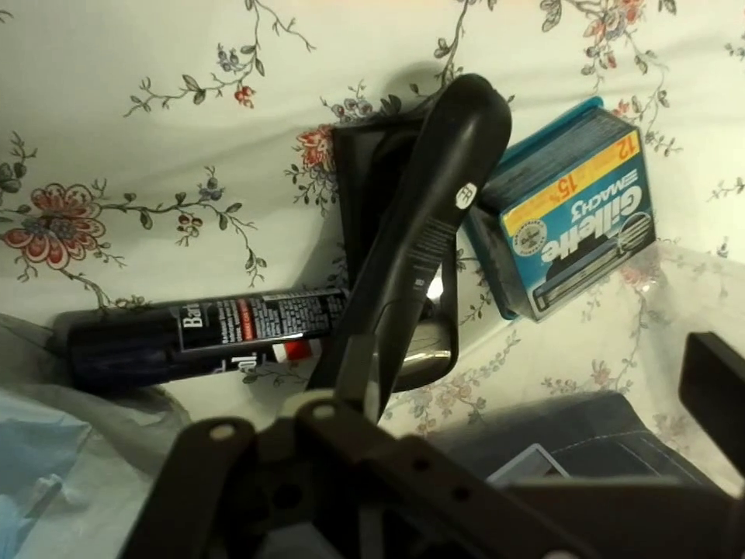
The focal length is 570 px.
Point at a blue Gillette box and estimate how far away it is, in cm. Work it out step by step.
Position in the image: (559, 222)
Edges: (481, 263), (642, 154)
Span in the image = √((642 − 481)² + (263 − 154)²) = 194 px
True span ≈ 10.3 cm
Distance = focal length × true span ÷ span in the image = 570 × 10.3 ÷ 194 = 30.3 cm
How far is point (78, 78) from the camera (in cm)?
21.8
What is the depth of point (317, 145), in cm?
26.8
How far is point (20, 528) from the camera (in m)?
0.167
